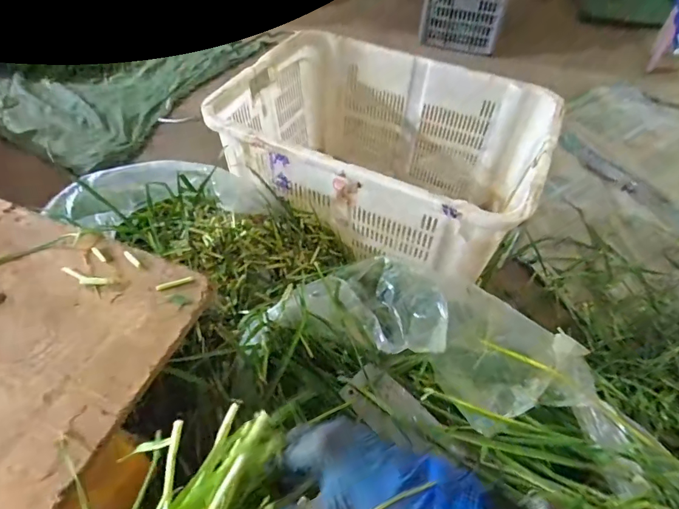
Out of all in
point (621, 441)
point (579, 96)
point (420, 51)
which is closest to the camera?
point (621, 441)

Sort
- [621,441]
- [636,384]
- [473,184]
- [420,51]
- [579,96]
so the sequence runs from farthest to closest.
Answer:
[579,96] > [420,51] > [473,184] > [636,384] > [621,441]

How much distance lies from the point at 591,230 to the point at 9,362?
1.249 m

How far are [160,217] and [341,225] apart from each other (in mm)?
368

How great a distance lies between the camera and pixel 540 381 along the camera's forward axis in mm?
588

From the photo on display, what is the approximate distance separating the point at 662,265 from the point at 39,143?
176.1 cm

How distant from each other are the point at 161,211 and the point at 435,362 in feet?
1.920

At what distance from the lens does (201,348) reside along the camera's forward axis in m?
0.664

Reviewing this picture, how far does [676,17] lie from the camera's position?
134.6 cm

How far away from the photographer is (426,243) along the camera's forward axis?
2.653 feet

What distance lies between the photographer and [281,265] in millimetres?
815

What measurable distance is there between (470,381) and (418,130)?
2.384 ft

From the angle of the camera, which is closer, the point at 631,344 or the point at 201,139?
the point at 631,344

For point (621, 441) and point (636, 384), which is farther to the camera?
point (636, 384)

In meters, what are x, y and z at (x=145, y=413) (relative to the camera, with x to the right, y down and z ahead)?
(-0.282, 0.232, 0.611)

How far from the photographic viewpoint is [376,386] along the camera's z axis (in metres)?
0.588

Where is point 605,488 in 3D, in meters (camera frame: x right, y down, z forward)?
(0.355, 0.313, 0.563)

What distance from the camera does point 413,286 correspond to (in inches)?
25.77

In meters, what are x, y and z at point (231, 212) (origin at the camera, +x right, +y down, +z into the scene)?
(-0.208, -0.080, 0.806)

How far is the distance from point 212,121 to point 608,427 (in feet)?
2.745

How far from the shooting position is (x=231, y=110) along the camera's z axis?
3.020 feet

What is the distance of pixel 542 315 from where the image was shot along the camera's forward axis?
1001 millimetres

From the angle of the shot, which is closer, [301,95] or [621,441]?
[621,441]
